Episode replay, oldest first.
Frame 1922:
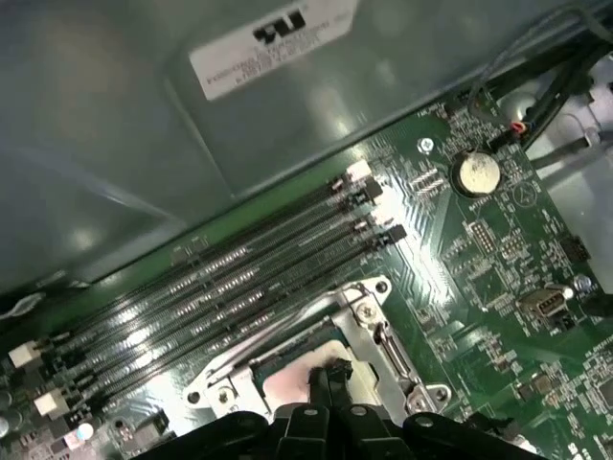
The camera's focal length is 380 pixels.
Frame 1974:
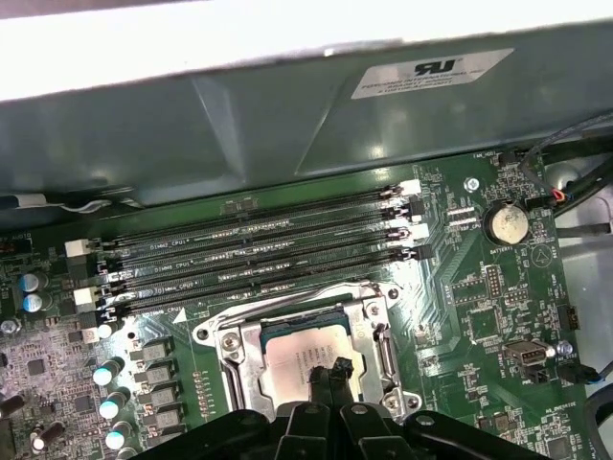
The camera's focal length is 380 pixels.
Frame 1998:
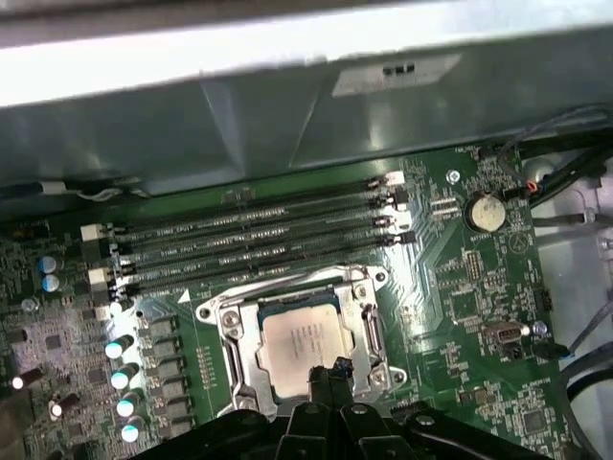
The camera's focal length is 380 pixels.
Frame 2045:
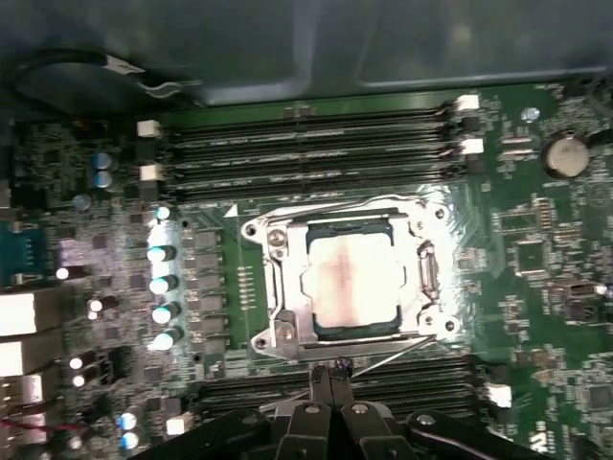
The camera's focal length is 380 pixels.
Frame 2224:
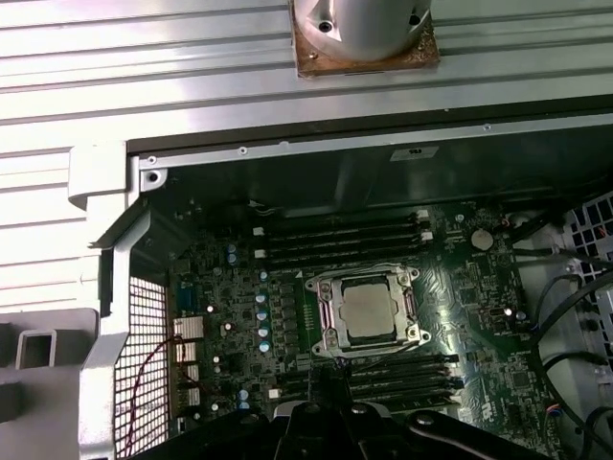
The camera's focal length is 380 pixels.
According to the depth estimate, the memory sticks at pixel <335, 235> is 0.35 meters from the camera.
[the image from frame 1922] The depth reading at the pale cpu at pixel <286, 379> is 0.16 meters.
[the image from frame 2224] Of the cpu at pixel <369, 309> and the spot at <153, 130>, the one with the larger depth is the spot at <153, 130>.
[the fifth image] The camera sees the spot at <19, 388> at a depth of 0.33 meters.
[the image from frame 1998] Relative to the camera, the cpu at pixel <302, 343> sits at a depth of 0.20 meters.
